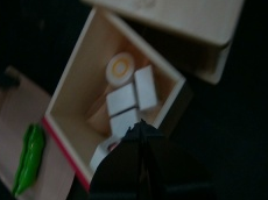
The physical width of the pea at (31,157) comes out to 3 cm.
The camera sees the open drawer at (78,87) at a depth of 23 cm.
